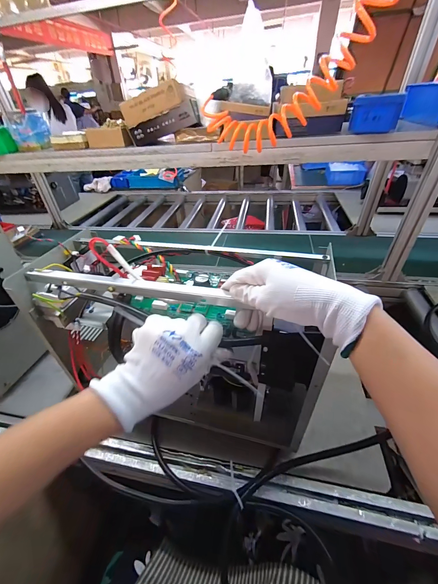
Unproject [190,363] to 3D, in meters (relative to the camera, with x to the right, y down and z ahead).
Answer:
(-0.029, 0.072, 0.244)

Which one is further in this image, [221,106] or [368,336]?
[221,106]

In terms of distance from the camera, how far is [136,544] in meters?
0.499

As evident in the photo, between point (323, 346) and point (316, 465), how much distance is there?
0.943ft

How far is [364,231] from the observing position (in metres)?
1.086

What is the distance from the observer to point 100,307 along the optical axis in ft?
1.367

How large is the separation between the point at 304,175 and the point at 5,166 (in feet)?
6.323

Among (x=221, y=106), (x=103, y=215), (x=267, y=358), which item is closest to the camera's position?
(x=267, y=358)

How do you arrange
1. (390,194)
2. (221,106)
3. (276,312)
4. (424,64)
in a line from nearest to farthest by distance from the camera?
(276,312) < (221,106) < (424,64) < (390,194)

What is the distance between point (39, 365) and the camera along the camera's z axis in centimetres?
58.9

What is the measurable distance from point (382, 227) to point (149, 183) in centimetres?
154.2

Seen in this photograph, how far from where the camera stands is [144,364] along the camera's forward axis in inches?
9.64

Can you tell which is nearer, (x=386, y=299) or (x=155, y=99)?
(x=155, y=99)

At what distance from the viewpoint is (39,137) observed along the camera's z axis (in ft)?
2.836

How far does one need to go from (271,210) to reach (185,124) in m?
0.846

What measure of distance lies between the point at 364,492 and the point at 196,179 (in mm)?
2326

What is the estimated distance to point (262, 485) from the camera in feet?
1.304

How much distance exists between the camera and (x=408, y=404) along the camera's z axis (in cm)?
17.6

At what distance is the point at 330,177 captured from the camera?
1.607 metres

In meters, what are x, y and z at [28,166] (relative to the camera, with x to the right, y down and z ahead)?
(-0.670, -0.436, 0.859)

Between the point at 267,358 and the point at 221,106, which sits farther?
the point at 221,106

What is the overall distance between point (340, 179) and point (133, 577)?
190.7cm

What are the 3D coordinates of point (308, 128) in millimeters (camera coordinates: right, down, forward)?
(237, -436, 700)
